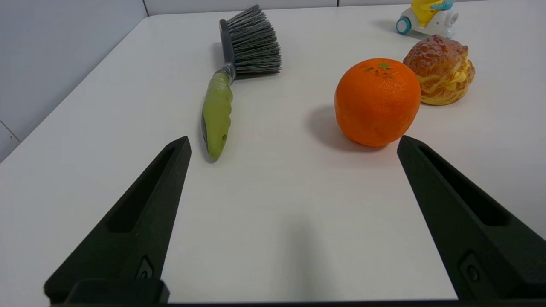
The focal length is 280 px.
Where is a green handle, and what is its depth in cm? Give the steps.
Location: (219, 97)
Edge pixels: (202, 114), (229, 117)
Span in the image = sqrt((229 - 202)^2 + (117 - 114)^2) = 27 px
Actual span ≈ 2.6 cm
Distance = focal length * actual span / span in the image = 280 * 2.6 / 27 = 27.0 cm
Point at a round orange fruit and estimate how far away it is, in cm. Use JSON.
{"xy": [378, 91], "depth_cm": 21.6}
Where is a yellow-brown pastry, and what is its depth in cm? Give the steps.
Location: (437, 60)
Edge pixels: (427, 38), (456, 100)
Span in the image = sqrt((456 - 427)^2 + (100 - 38)^2) = 68 px
Actual span ≈ 7.5 cm
Distance = focal length * actual span / span in the image = 280 * 7.5 / 68 = 30.9 cm
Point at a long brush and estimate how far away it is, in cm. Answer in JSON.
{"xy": [251, 47], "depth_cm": 36.7}
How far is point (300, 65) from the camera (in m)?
0.397
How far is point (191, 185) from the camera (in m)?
0.240
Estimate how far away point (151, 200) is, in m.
0.082
